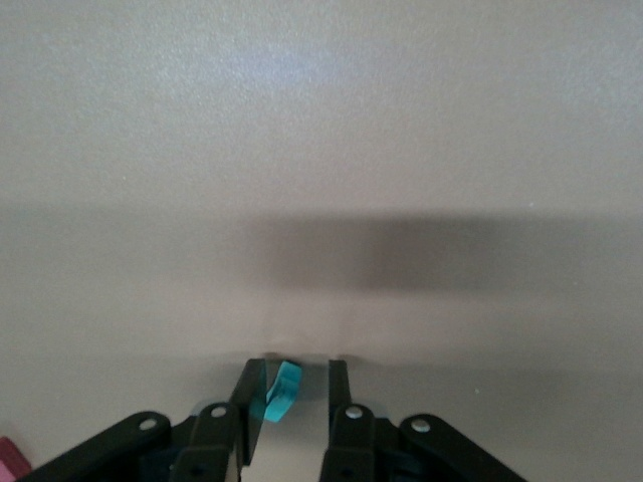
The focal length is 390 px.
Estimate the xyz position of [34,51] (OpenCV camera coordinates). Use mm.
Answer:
(-107, -71, 143)

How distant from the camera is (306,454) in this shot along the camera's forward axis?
0.175 meters

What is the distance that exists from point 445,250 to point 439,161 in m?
0.034

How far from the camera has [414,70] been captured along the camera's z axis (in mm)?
138

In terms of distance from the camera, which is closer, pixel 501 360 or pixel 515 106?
pixel 515 106

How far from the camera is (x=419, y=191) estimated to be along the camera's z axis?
147 millimetres

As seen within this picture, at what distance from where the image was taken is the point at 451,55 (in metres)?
0.137

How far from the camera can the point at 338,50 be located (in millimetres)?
138

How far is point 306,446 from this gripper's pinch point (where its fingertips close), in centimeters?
3.4

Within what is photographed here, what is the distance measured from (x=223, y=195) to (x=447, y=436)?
4.40 inches

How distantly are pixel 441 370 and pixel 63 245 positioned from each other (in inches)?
6.50

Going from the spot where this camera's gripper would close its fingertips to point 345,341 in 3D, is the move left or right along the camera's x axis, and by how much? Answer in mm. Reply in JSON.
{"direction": "right", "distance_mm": 20}

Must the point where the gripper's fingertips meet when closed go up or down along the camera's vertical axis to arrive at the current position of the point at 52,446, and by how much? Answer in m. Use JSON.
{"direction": "down", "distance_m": 0.036}

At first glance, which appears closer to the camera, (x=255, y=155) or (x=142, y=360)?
(x=255, y=155)

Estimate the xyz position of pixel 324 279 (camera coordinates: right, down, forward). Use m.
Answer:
(0.000, 0.015, 0.157)

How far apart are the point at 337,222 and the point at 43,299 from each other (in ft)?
0.425

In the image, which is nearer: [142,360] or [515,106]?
[515,106]

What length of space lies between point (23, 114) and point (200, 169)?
71 mm

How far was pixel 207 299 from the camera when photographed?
0.161 metres

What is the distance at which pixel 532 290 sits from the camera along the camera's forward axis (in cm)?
15.3

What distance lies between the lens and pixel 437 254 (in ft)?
0.499

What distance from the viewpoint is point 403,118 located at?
0.466 ft

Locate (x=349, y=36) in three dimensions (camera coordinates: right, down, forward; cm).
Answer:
(0.9, -7.3, 13.7)

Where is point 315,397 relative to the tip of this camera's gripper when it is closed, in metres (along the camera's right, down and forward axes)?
(0.007, 0.007, 0.004)

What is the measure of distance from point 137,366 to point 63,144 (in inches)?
3.79
